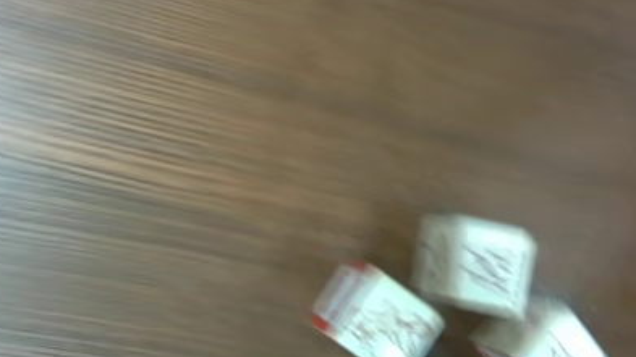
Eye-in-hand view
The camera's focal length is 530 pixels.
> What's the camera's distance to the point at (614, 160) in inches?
10.0 inches
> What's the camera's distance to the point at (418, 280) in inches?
8.7 inches
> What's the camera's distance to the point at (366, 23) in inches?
8.9 inches
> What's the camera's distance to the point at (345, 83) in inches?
8.7 inches
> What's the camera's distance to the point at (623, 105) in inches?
10.1 inches
